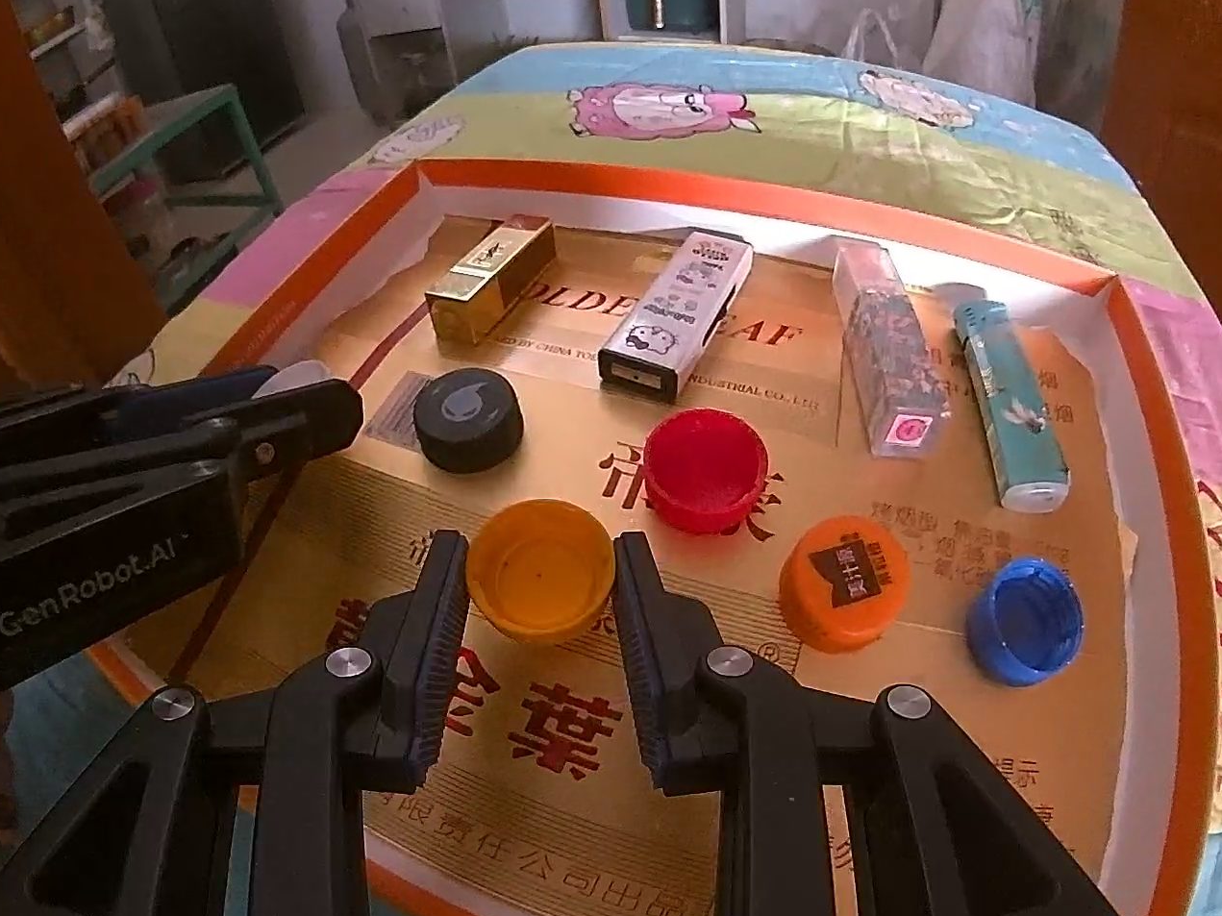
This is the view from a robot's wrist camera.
4 cm: is the black cap at (x=467, y=415) wider than that? Answer yes or no.
No
Quick check: how far is the black cap at (x=467, y=415) from the orange cap at (x=846, y=571)?
About 10.2 cm
